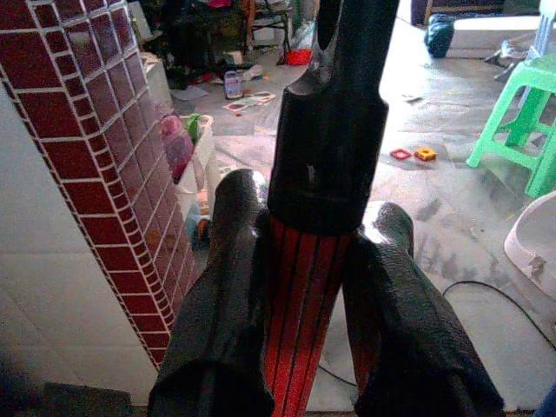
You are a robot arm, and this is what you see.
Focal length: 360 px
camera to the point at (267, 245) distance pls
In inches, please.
3.1 inches
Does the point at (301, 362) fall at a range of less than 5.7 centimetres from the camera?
no
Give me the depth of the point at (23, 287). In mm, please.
545 millimetres
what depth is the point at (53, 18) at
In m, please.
0.309 metres
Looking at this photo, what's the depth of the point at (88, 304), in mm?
551 millimetres
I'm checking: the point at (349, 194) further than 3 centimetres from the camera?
yes
